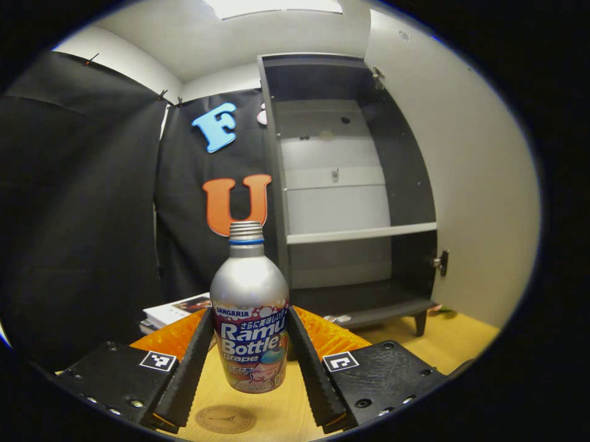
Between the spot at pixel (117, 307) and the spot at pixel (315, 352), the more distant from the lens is the spot at pixel (117, 307).
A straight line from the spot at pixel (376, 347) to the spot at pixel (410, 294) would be 46 cm long.
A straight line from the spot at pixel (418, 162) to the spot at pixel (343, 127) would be 37 cm long.
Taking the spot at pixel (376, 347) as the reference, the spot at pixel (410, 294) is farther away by 35 cm.
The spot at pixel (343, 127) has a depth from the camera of 66 cm.
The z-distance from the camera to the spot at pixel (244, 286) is 11 cm.
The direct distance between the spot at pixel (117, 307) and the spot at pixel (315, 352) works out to 89 cm.
